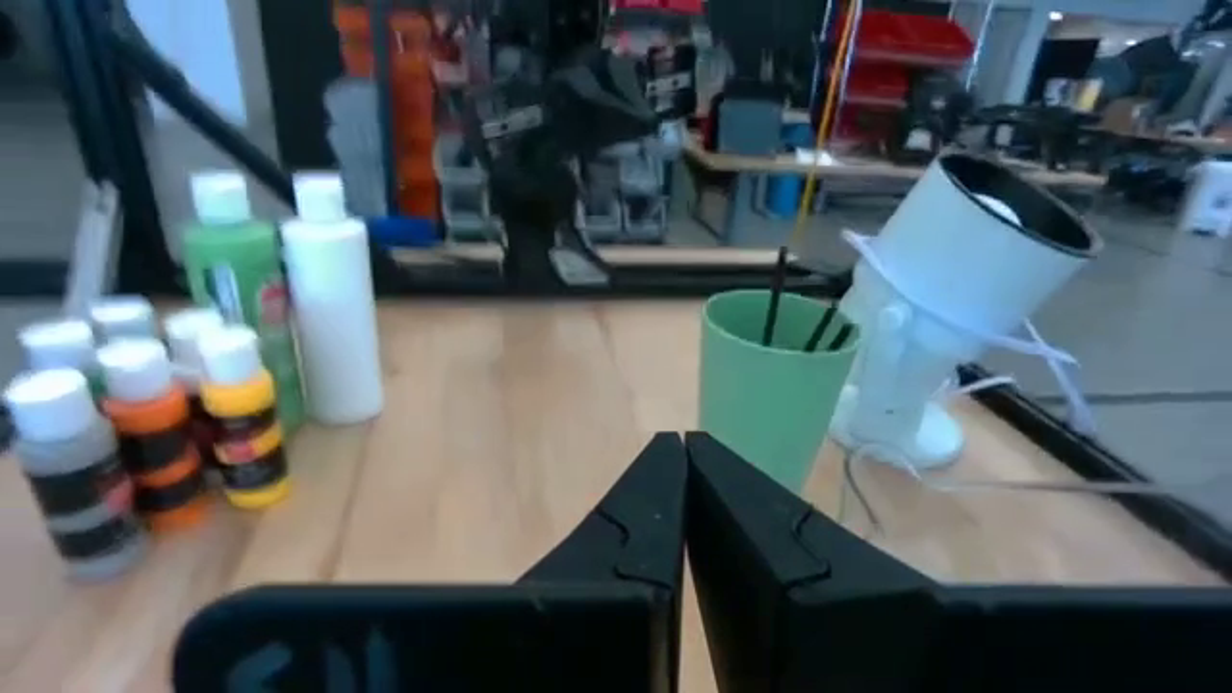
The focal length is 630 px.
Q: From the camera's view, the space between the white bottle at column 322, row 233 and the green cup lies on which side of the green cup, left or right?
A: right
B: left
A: B
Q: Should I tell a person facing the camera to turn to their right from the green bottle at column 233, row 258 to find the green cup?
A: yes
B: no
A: B
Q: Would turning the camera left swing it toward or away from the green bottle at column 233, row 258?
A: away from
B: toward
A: B
